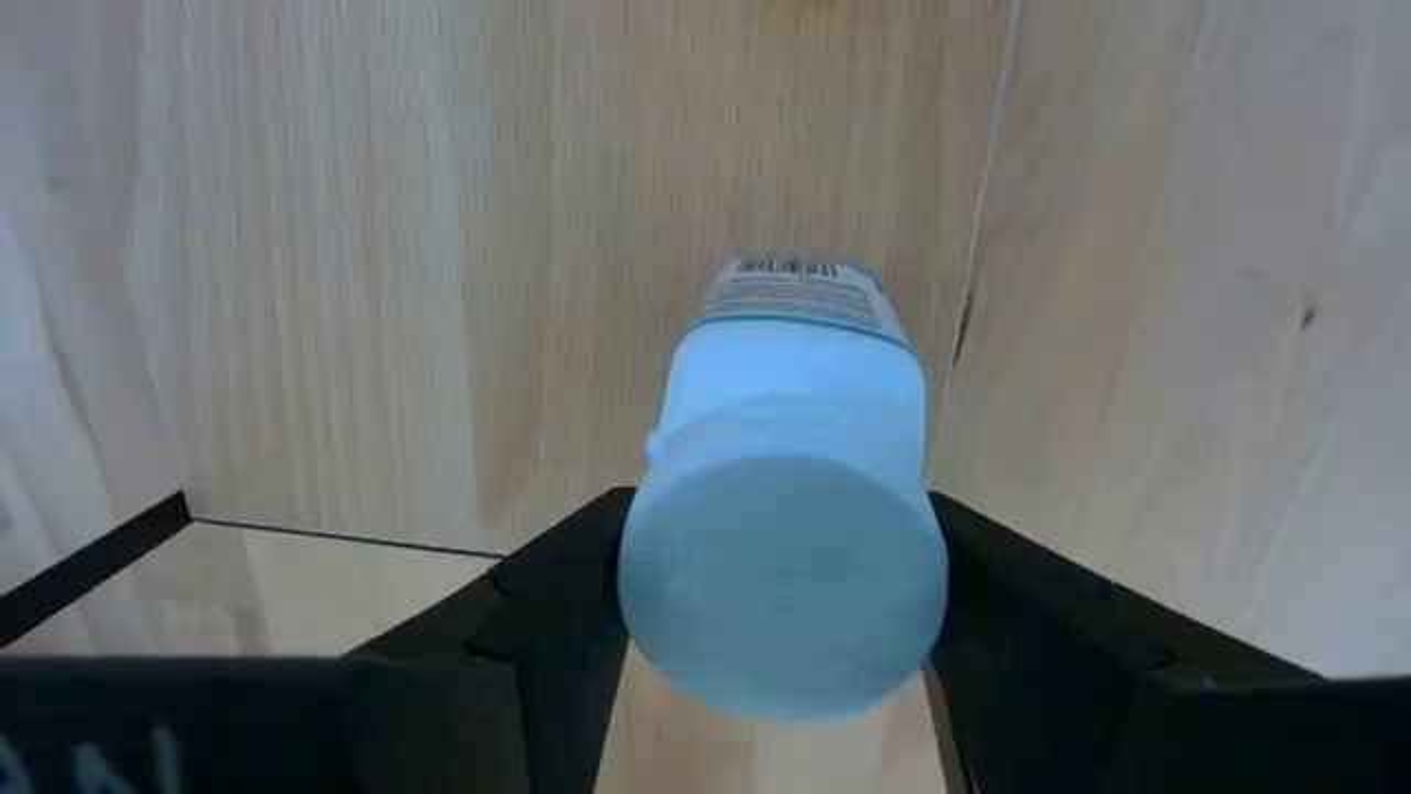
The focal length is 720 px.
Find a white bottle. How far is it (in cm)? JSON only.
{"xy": [785, 519], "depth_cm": 7.9}
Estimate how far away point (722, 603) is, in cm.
8.1
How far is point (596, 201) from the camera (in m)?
0.152
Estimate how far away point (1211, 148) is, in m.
0.174
